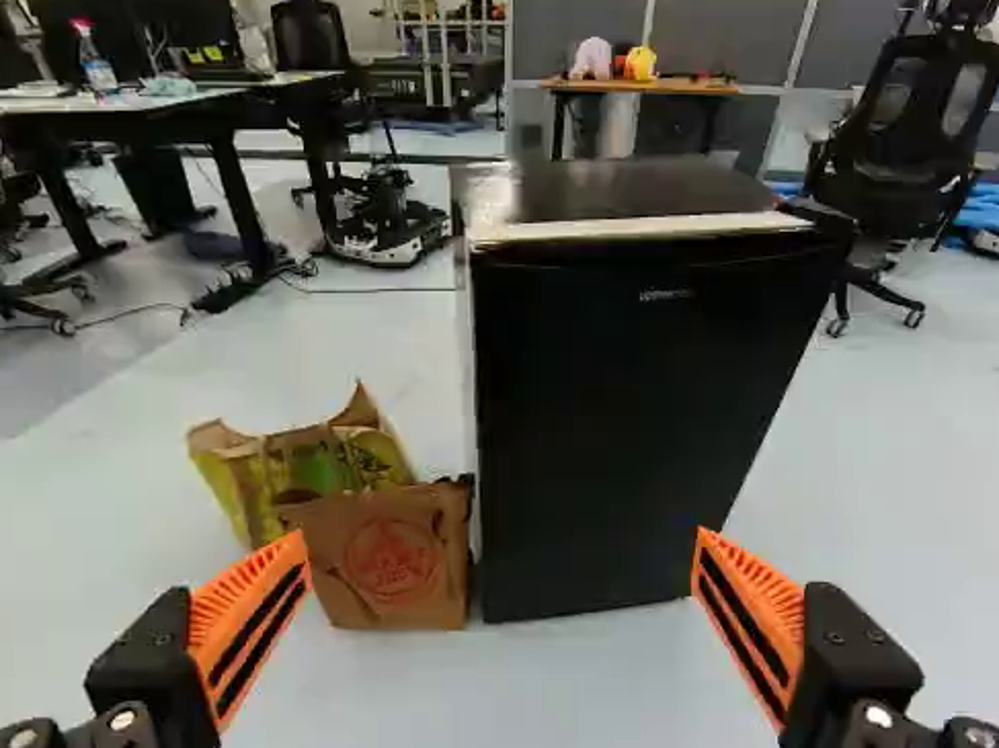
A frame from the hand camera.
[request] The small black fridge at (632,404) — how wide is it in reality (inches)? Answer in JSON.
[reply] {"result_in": 17.5}
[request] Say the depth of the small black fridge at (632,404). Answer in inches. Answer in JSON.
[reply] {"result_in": 26.6}
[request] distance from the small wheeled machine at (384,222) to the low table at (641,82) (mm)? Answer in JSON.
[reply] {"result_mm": 1483}
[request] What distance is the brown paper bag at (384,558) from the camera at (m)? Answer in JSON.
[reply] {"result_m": 0.940}
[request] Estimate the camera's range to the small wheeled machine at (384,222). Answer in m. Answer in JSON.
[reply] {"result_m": 2.453}
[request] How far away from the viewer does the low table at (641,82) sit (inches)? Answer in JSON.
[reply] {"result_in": 97.3}
